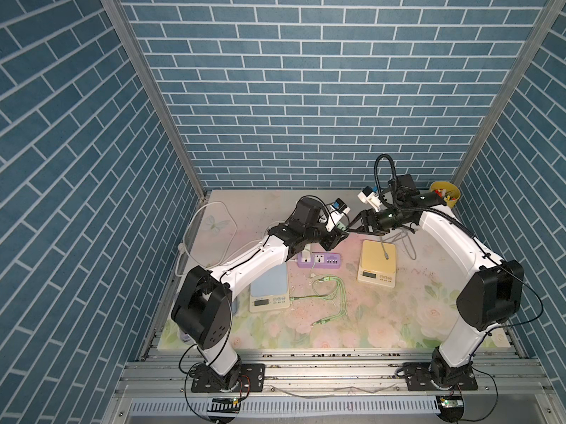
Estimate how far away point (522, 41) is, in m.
0.796
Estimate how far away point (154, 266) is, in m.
0.919
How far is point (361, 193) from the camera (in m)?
0.799
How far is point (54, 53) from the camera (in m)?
0.559
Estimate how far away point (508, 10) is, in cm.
73.5
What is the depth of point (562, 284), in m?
0.699
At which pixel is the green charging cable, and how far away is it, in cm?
(339, 283), 93.2 cm
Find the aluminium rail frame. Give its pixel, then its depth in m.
(301, 386), 0.743 m
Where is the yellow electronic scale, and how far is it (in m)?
(374, 268), 0.994 m
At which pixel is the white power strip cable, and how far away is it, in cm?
(177, 260), 102.6 cm
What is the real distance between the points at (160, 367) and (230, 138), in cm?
82.0
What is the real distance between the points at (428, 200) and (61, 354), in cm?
89.6
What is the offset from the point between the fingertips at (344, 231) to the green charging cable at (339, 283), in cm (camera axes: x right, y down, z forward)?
-0.8, 19.1, 9.6
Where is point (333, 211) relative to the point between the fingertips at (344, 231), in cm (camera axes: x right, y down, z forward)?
-4.0, -6.4, -11.1
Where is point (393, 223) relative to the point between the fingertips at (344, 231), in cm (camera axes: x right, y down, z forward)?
12.5, -3.0, -11.3
